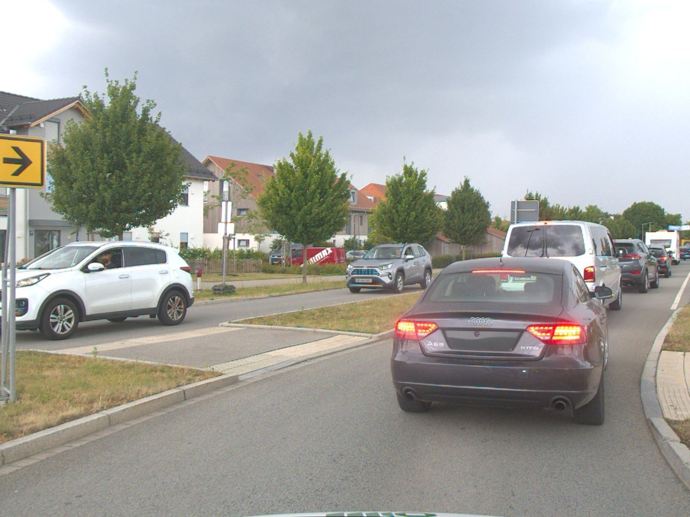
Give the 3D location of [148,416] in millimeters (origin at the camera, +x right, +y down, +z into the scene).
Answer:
(-1828, 1405, 6502)

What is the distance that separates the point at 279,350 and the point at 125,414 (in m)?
4.29

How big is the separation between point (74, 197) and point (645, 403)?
19241 mm

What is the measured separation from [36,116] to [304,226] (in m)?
16.3

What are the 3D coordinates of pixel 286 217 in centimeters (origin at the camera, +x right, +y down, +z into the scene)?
(-275, -182, 3248)

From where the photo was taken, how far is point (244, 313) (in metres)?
16.9

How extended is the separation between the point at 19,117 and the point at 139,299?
1165 inches

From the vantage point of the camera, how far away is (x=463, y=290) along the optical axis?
5.91 metres

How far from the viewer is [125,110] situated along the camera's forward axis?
74.9 feet

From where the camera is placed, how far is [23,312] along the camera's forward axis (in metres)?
11.4

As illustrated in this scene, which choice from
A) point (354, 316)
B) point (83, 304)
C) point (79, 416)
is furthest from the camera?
point (354, 316)

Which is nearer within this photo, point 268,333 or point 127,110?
point 268,333

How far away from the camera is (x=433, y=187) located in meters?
43.5

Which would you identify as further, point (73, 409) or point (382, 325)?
point (382, 325)

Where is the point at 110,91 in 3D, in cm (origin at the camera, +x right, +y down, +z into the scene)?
(-781, -528, 2310)

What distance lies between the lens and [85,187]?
21.7m

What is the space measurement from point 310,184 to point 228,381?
81.6 feet

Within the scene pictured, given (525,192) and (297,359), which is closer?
(297,359)

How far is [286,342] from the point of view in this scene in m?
11.3

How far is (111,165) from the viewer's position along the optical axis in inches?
882

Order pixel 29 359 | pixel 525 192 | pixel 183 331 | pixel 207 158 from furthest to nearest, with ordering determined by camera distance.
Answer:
pixel 525 192 → pixel 207 158 → pixel 183 331 → pixel 29 359

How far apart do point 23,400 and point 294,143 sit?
28013 mm

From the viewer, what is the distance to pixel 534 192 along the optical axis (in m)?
75.5
